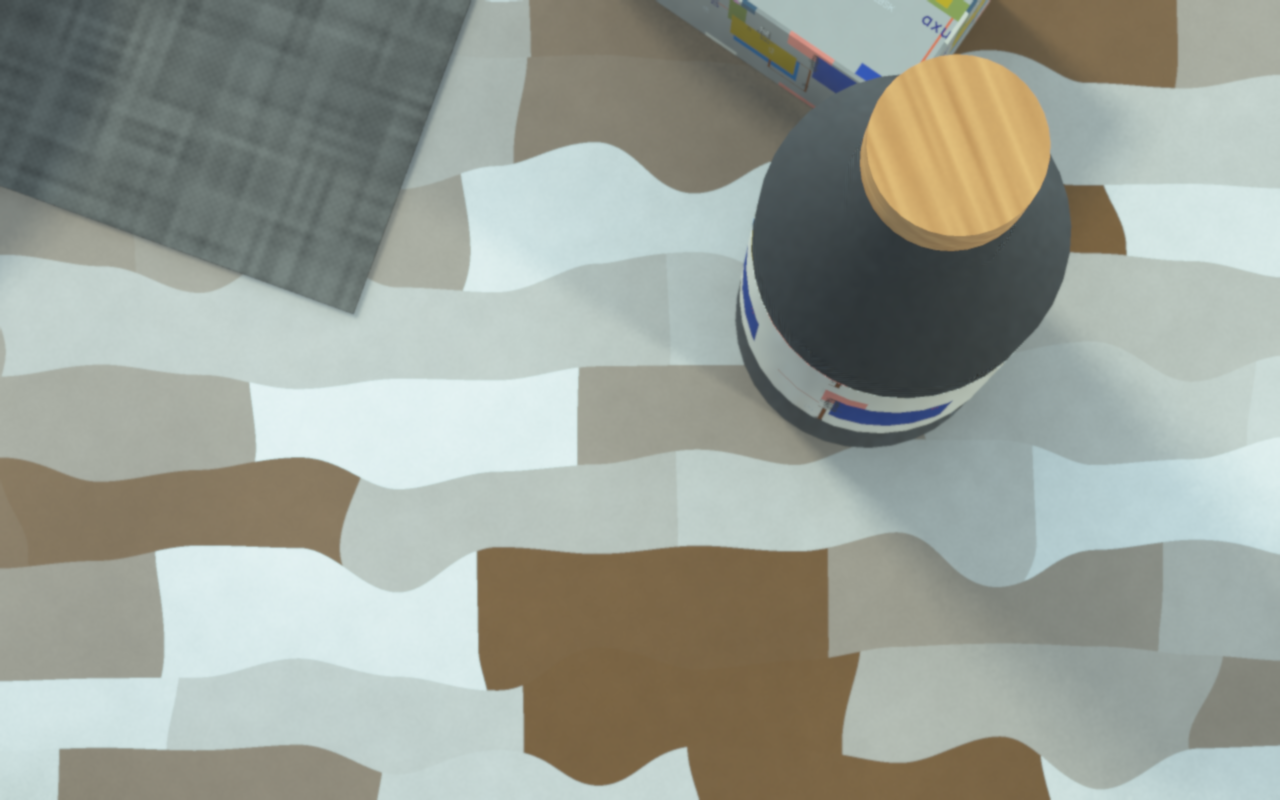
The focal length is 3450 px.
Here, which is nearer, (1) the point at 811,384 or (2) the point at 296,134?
(1) the point at 811,384

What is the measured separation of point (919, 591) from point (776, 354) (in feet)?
0.338

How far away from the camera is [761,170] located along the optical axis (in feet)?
2.610

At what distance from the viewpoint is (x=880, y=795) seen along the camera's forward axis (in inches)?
30.77

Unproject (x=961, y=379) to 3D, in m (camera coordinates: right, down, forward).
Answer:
(0.061, -0.004, 0.654)

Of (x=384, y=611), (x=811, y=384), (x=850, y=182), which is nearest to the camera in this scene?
(x=850, y=182)

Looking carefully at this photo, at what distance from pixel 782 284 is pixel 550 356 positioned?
0.152 m

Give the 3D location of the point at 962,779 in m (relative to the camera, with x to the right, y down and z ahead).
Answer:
(0.073, 0.086, 0.782)

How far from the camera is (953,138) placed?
0.562 metres

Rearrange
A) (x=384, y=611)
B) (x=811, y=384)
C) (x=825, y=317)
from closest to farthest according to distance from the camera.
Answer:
(x=825, y=317) < (x=811, y=384) < (x=384, y=611)

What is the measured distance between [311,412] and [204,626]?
0.179ft

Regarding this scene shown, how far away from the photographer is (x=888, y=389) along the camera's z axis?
0.661m

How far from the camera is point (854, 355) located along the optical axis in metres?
0.646

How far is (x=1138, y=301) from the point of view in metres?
0.793

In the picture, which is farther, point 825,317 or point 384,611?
point 384,611

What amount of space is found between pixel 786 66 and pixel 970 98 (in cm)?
21.2

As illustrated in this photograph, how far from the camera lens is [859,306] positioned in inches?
24.78

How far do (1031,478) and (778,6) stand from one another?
12.8 cm

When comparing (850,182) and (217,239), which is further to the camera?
(217,239)

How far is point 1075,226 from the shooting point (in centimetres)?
79.4

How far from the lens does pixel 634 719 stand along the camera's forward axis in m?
0.783

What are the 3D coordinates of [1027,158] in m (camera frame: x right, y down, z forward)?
(0.063, -0.039, 0.562)
